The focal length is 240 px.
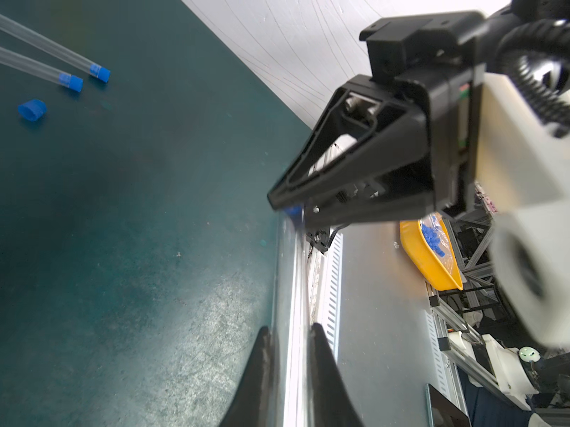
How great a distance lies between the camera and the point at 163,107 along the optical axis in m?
0.379

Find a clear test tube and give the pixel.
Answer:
[290, 277]

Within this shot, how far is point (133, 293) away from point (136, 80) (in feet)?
0.999

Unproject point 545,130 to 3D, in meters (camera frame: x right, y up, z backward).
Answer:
(0.090, 0.027, -0.082)

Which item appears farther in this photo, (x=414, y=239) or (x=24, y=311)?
(x=414, y=239)

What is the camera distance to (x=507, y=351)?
76.6 centimetres

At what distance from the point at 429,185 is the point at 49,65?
1.423 feet

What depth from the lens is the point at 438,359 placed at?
0.593 meters

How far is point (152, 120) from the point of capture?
35.5 cm

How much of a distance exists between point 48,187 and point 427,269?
2.727ft

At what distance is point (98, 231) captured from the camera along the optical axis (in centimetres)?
25.5

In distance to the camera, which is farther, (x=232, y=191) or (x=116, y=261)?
(x=232, y=191)

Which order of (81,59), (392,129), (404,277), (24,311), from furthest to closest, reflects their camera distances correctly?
(404,277) → (81,59) → (24,311) → (392,129)

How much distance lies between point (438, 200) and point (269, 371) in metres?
0.113

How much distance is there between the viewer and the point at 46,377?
19.3 cm

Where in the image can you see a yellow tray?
(433, 254)

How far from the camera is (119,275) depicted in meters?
0.251

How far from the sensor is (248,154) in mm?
464

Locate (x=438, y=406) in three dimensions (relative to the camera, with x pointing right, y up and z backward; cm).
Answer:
(31.6, -37.2, -50.3)
